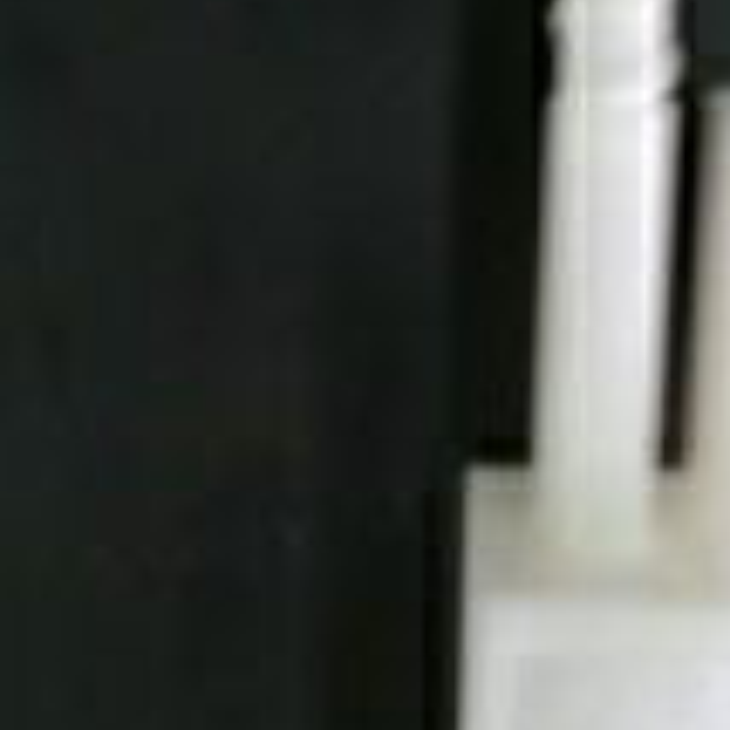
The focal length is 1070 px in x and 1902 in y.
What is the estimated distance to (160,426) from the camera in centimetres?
14.9

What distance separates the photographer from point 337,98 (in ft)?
0.467

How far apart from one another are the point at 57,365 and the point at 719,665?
95 millimetres

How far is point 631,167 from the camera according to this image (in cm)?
12.6

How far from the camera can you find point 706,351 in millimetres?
146

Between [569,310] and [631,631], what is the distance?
2.3 centimetres

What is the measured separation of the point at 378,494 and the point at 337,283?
0.018 meters

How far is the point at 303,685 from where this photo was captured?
0.154 m

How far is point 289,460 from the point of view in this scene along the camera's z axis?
149 millimetres

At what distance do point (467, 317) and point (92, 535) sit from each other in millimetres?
55

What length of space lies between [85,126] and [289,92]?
0.027 m

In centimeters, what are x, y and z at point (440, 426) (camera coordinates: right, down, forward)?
(1.0, 0.5, 14.8)

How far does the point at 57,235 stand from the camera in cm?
14.6

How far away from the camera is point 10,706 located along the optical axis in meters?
0.156

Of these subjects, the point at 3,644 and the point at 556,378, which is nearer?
the point at 556,378

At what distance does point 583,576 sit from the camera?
0.431 feet

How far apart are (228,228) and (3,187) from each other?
0.096 ft

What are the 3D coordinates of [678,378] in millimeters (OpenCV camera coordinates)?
(43, 1, 146)

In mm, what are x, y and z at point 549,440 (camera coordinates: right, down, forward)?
(23, 5, 136)
